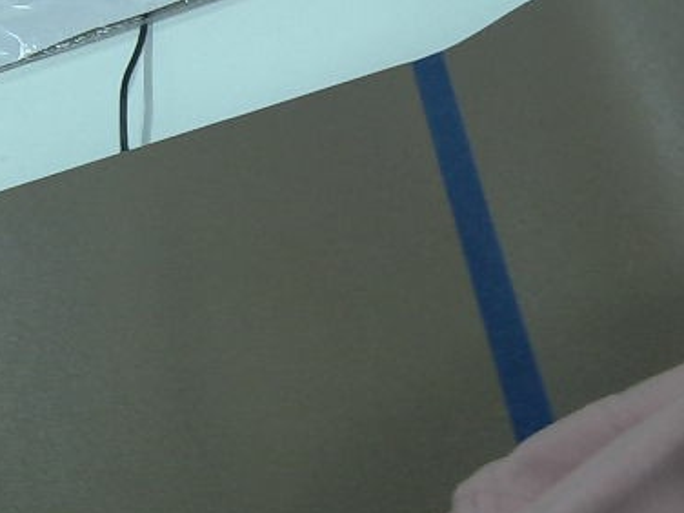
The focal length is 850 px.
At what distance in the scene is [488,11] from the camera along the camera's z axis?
15.50 inches

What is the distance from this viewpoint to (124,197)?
276 mm

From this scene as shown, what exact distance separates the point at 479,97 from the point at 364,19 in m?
0.180

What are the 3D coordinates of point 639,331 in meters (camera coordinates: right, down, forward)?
(0.073, 0.018, 0.209)

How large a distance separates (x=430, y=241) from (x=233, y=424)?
73 millimetres

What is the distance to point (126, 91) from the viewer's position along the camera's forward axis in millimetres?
440

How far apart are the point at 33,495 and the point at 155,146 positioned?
11.4 cm

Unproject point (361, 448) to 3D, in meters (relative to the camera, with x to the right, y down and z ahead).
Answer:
(0.005, 0.048, 0.218)

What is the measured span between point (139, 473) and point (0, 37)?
1.126 feet

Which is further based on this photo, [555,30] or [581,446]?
[555,30]

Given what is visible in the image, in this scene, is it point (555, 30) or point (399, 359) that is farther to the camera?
point (555, 30)

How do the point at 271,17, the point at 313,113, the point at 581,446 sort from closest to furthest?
1. the point at 581,446
2. the point at 313,113
3. the point at 271,17

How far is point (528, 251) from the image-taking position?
226 mm

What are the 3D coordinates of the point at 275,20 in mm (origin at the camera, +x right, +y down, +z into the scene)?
(-34, -122, 431)

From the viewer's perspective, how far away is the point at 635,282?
21.4 cm

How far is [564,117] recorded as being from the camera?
0.783 ft

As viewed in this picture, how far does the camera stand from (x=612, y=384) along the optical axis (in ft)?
0.673

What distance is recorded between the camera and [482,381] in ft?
0.706

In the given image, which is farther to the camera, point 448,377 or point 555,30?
point 555,30

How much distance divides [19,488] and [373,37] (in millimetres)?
261

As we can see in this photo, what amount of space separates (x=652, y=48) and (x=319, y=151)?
4.01 inches

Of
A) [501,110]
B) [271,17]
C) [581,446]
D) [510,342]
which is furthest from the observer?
[271,17]

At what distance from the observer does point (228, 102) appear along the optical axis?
41.6 centimetres
